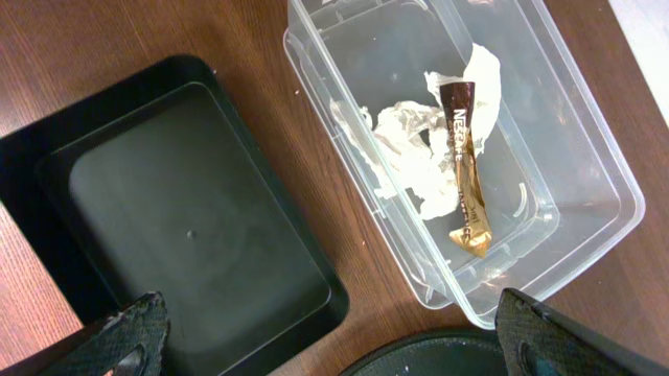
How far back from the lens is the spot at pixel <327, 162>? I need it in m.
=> 0.342
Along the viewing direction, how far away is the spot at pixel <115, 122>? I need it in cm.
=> 30.7
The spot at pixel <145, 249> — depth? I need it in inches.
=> 12.1
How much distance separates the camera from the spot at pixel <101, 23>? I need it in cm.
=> 31.1
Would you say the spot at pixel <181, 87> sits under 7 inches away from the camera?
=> no
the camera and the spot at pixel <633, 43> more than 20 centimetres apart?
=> yes
